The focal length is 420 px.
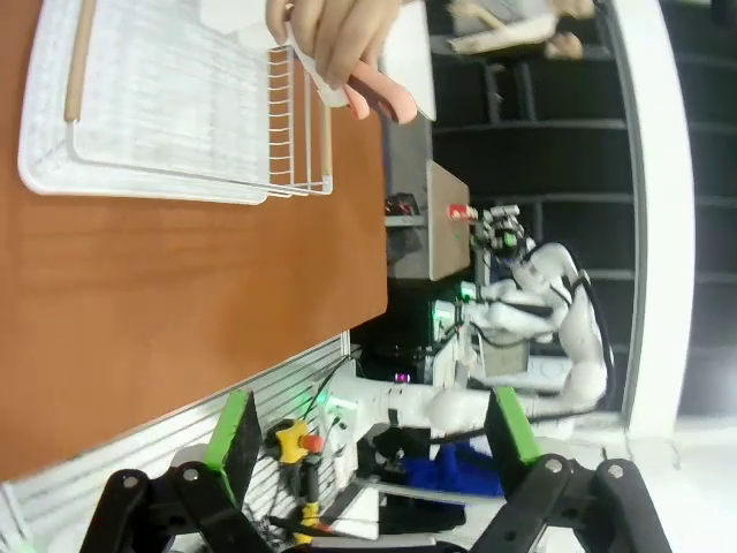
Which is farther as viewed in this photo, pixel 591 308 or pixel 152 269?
pixel 591 308

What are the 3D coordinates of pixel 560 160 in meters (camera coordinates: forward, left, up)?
(4.242, -2.172, 1.378)

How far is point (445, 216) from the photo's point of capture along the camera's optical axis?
2.279 m

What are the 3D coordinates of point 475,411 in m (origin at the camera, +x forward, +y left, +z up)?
(0.923, -0.250, -0.300)

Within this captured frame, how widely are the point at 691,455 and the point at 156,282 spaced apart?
13.657 feet

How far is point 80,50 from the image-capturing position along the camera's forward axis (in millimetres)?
226

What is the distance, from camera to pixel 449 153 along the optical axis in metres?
4.842

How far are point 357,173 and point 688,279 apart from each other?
12.514ft

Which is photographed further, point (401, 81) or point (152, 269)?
point (401, 81)

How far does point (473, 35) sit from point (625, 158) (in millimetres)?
2920

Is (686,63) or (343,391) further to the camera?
(686,63)

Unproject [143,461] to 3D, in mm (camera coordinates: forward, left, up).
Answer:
(526, 337, -268)

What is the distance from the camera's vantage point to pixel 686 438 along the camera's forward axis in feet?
9.990

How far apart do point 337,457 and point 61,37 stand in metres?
1.126

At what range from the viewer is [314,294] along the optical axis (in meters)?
0.846

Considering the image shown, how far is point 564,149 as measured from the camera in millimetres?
4198

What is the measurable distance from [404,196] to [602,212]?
2866mm

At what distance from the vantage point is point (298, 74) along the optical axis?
0.758 meters

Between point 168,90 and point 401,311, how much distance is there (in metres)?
1.880

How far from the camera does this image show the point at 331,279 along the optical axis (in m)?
0.908

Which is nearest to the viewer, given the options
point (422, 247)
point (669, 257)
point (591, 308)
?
point (591, 308)

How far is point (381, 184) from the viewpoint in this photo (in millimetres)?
1188

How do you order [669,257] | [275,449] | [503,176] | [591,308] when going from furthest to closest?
[503,176] > [669,257] > [591,308] > [275,449]
